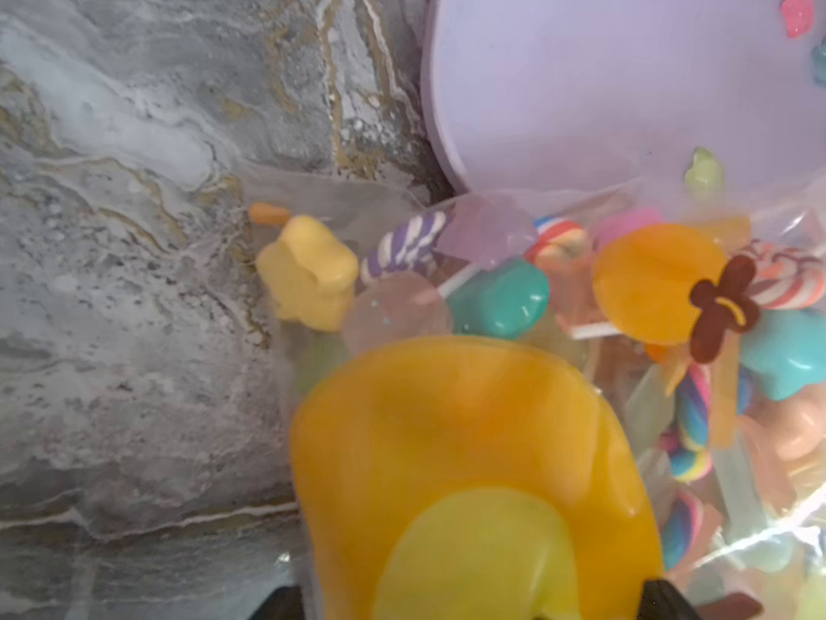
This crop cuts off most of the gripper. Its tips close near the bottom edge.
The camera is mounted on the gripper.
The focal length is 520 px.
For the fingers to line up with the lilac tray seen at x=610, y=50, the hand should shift 0.045 m to the right.
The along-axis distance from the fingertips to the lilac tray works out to 0.126 m.
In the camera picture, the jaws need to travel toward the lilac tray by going up.
